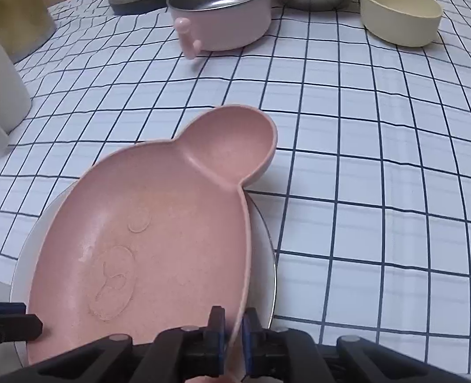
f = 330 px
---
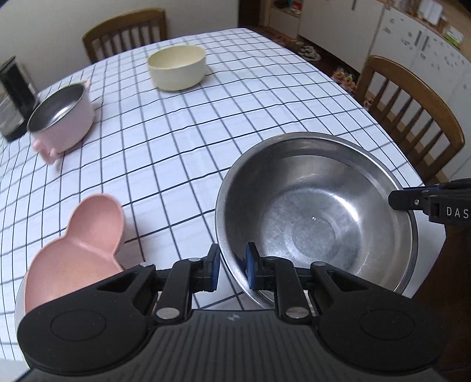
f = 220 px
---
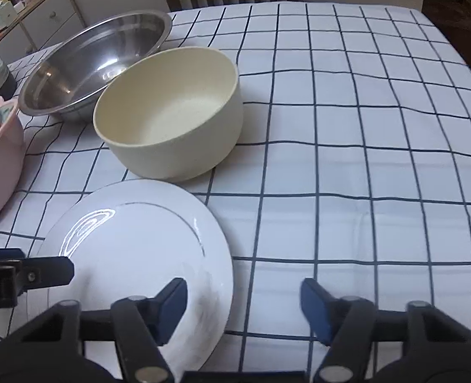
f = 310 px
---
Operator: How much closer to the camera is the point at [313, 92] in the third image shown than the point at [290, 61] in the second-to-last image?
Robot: 17.1 cm.
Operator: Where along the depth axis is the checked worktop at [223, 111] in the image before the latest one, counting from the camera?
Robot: ~32.6 cm.
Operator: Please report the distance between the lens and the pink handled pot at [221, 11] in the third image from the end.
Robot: ~31.0 cm.
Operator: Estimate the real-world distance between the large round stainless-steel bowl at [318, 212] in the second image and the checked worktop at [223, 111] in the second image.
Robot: ~21.3 cm.
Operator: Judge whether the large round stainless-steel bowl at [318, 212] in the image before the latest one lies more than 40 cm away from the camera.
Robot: No.
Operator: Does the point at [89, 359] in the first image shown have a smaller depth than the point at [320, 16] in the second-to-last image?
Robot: Yes.
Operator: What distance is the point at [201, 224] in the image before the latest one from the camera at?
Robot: ~23.3 cm.
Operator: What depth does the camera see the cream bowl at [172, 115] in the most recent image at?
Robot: ~27.4 cm.
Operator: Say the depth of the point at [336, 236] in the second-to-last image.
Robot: ~19.4 cm.
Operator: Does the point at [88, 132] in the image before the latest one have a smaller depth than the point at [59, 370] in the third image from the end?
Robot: No.
